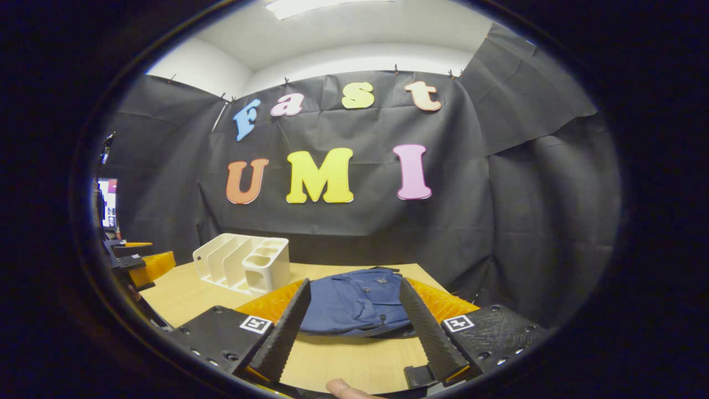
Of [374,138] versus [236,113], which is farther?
[236,113]

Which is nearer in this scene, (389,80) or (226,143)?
(389,80)

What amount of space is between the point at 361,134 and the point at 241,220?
33.64 inches

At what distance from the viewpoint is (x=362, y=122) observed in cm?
85.7

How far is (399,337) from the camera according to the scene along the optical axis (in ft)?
1.021

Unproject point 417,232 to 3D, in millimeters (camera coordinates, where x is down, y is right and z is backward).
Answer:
(83, 314, -813)

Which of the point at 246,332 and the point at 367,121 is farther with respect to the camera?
the point at 367,121

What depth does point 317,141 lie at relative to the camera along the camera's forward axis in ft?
2.880

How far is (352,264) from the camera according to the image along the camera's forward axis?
0.869 m

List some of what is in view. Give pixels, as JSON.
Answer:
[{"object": "flat navy fabric schoolbag", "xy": [357, 308]}]

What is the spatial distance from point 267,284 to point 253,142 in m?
0.973

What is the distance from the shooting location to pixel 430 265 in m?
0.806

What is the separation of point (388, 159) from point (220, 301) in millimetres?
952

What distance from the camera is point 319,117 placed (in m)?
0.886

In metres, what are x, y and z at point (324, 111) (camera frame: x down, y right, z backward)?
(-0.688, -0.154, -0.884)

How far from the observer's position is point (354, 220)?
0.838 meters

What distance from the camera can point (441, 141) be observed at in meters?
0.749

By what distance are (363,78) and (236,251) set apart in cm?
129.4
